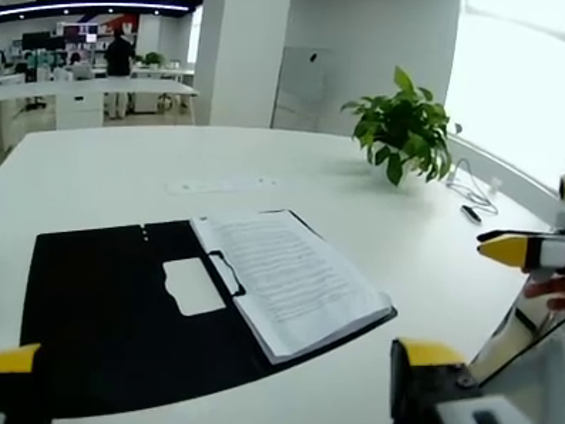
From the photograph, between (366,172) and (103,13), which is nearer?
(366,172)

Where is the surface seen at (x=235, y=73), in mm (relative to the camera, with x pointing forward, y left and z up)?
(2734, 419, 1383)

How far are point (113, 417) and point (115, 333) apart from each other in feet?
0.342

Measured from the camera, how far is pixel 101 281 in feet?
1.095

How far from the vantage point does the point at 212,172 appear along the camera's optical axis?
737mm

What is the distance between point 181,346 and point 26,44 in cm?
607.4

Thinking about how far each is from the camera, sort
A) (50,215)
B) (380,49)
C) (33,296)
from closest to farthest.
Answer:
(33,296)
(50,215)
(380,49)

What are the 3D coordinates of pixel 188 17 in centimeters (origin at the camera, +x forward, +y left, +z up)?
(589.7, 202.8, 474.4)

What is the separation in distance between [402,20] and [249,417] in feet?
10.627

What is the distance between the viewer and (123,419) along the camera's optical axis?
0.637 feet

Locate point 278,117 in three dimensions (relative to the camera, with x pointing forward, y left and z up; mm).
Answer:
(4019, 28, 1305)

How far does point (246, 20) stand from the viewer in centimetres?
250.6

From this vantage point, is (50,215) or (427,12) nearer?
(50,215)

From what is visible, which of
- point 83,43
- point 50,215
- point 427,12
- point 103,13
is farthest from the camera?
point 103,13

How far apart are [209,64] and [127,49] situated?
1.985 meters

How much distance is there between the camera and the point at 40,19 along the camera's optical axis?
13.404ft

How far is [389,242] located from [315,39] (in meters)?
3.541

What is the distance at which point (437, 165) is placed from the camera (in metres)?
0.944

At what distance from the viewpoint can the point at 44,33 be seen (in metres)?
3.367

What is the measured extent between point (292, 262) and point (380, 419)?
10.40 inches

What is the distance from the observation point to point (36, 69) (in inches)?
141.52

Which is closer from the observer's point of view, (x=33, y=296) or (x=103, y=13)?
(x=33, y=296)

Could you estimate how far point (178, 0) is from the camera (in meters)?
5.370
